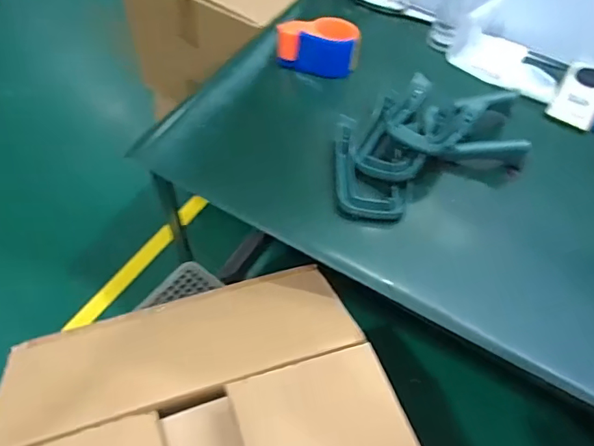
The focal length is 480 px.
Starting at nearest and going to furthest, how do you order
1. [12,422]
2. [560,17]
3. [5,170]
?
[12,422] → [560,17] → [5,170]

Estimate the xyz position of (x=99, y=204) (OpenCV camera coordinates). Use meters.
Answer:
(-0.838, -0.078, 2.045)

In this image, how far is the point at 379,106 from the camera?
2.652 ft

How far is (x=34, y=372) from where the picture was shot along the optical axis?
2.002 ft

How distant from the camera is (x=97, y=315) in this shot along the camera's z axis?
1.36 m

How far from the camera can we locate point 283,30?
855 mm

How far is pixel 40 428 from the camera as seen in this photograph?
56.8 centimetres

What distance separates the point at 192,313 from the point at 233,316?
0.06 meters

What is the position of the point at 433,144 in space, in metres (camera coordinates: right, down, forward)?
(0.205, -0.118, 0.728)

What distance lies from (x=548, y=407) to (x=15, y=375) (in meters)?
1.25

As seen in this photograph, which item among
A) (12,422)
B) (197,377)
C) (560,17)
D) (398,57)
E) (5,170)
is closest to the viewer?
(12,422)

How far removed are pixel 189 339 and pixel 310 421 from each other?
23.8 centimetres

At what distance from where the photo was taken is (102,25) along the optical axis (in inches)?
79.58

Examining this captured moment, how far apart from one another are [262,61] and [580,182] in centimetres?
61.7

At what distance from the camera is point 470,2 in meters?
0.88

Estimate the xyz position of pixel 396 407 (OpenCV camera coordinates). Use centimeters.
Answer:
(12.4, 23.0, 59.5)

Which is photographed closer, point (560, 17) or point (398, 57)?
point (398, 57)

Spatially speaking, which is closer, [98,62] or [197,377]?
[197,377]

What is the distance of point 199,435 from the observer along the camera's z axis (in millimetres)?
571

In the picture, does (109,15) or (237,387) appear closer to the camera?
(237,387)

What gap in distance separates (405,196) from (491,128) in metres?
0.23

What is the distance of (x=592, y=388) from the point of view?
2.998ft

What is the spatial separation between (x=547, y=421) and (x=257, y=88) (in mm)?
1136
